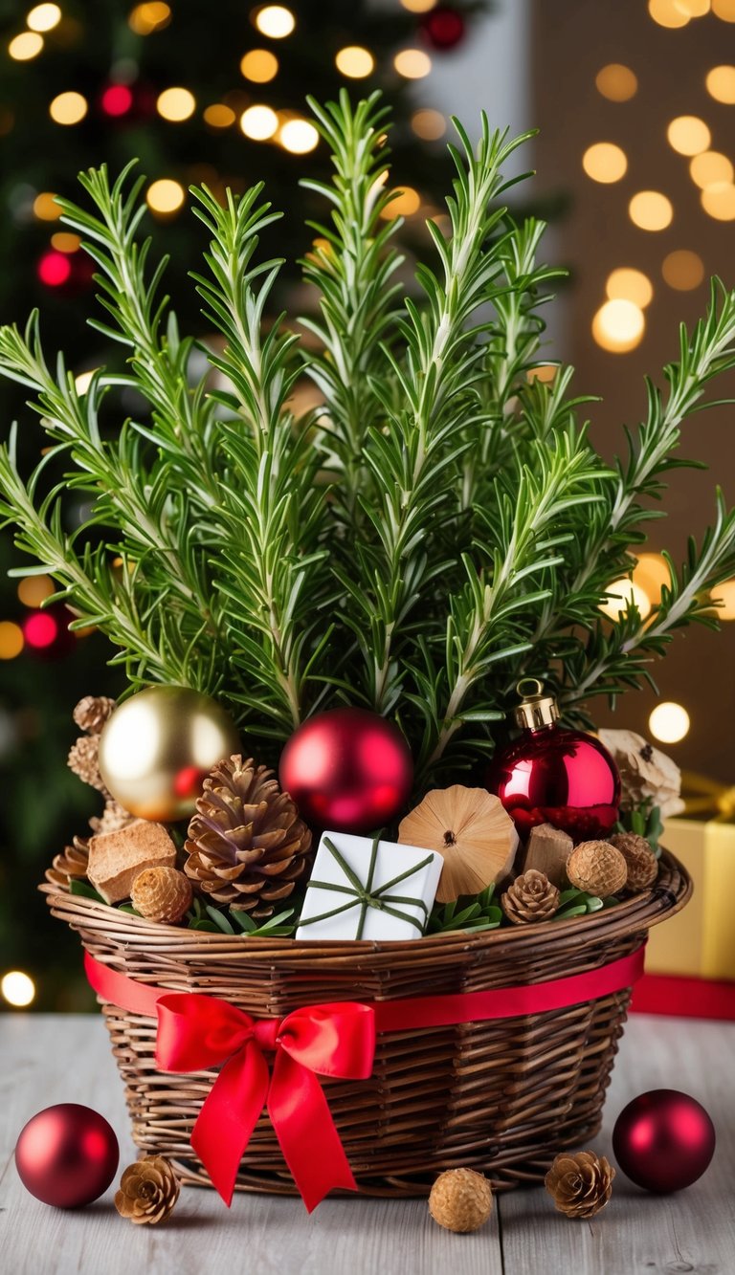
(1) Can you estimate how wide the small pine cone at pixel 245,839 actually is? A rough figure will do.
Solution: approximately 57 mm
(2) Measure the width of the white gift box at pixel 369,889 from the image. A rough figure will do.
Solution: approximately 60 mm
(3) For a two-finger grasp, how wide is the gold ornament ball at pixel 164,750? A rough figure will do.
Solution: approximately 66 mm
